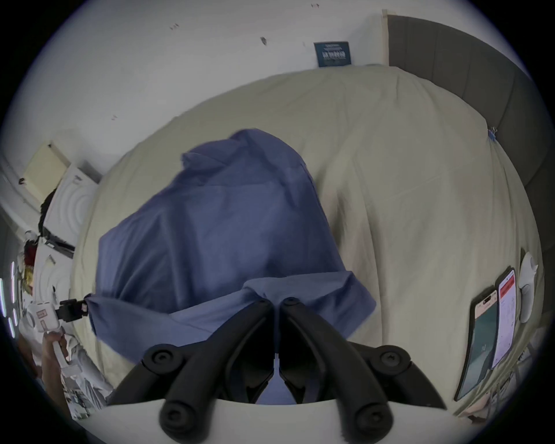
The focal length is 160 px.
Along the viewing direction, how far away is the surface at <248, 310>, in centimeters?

7.9 centimetres

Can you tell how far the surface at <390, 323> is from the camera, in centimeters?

12.1 centimetres

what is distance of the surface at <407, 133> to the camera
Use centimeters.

20.3 centimetres

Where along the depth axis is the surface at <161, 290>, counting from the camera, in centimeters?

19.7 centimetres

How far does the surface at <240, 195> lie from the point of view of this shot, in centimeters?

21.8 centimetres

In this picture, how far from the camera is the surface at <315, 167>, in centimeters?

22.2 centimetres

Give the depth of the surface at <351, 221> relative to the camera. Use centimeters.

17.7 centimetres

